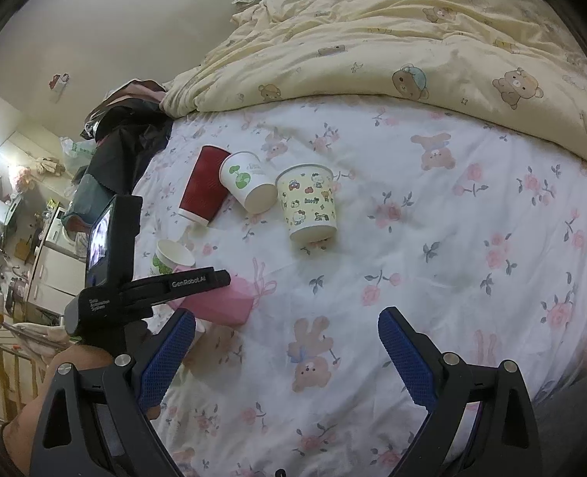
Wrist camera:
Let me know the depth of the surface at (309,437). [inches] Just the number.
6
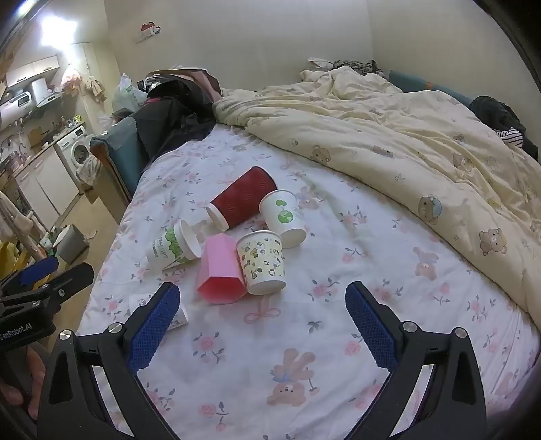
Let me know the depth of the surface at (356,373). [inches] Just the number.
7
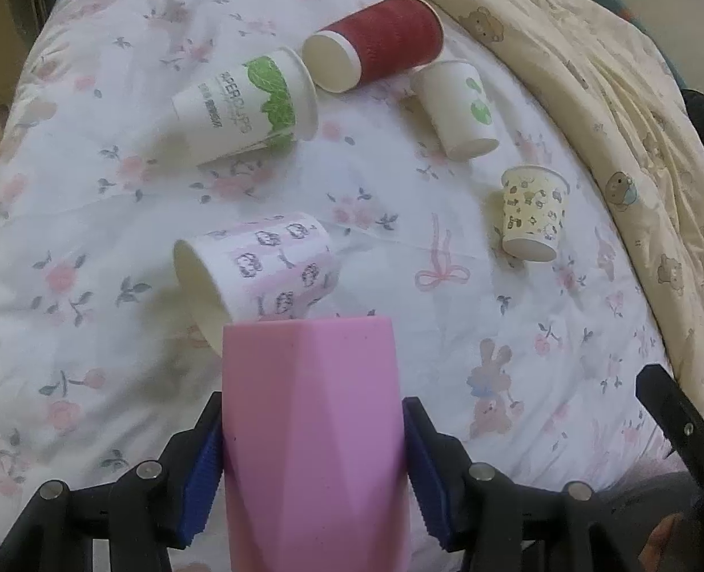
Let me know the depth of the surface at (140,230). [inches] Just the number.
7
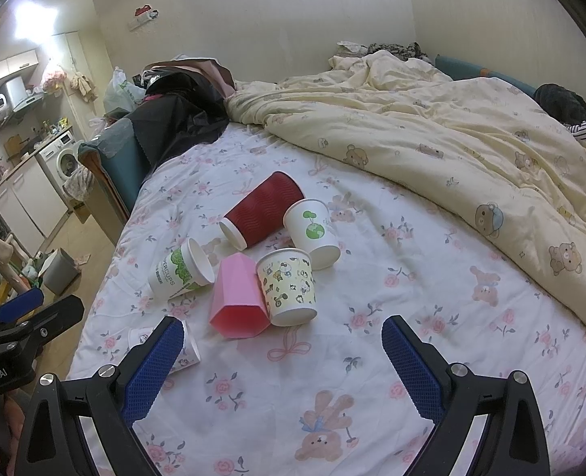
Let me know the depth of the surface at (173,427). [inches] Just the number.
8
